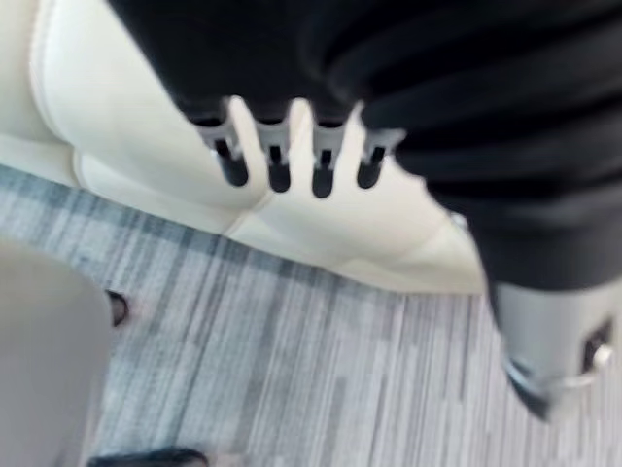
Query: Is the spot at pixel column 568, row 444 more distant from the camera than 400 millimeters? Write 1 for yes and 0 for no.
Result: 1
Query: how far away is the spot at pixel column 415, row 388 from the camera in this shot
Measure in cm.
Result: 77
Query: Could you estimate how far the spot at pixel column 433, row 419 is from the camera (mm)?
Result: 787
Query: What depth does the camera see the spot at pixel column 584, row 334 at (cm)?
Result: 7
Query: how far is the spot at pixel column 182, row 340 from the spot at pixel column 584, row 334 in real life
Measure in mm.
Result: 579
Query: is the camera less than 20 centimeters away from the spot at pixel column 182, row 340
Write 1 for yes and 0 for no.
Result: 0
